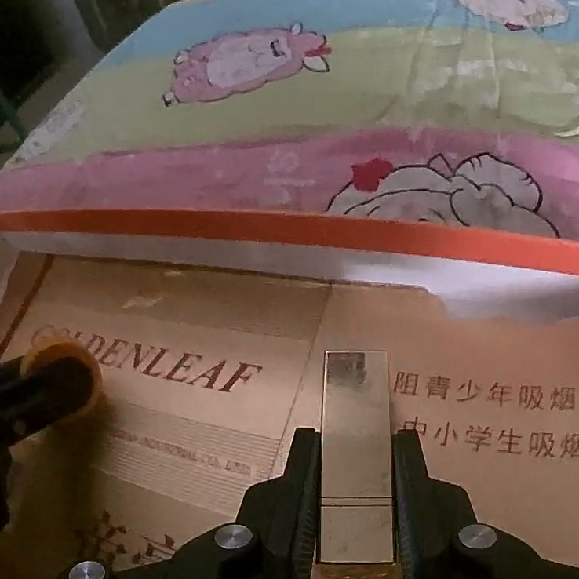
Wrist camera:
- To bring the gold rectangular bottle at (x=355, y=424) to the tape roll at (x=96, y=391), is the motion to the right or to the left in the image?
- left
- Fingers open to 3 cm. Is the gold rectangular bottle at (x=355, y=424) narrow enough for them? True or false?
- true
